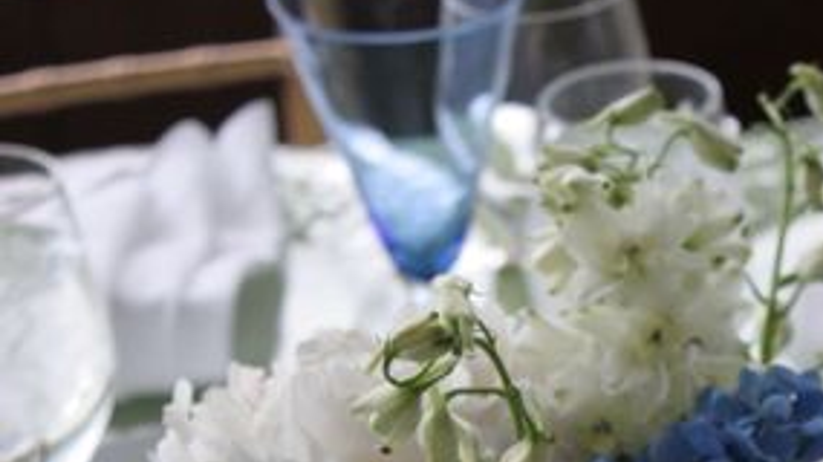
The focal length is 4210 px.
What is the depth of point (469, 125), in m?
1.484
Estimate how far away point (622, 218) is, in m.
1.068
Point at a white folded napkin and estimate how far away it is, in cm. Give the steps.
Location: (183, 246)
Opposite edges: (166, 391), (200, 125)
Size in the image = √((200 − 166)² + (391 − 125)²) = 268 px
Physical size ≈ 10.3 cm
Distance from the camera = focal length × physical size / size in the image = 4210 × 10.3 / 268 = 161.8 cm
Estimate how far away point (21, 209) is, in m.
1.373
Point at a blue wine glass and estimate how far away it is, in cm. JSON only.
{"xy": [405, 79], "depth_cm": 146.9}
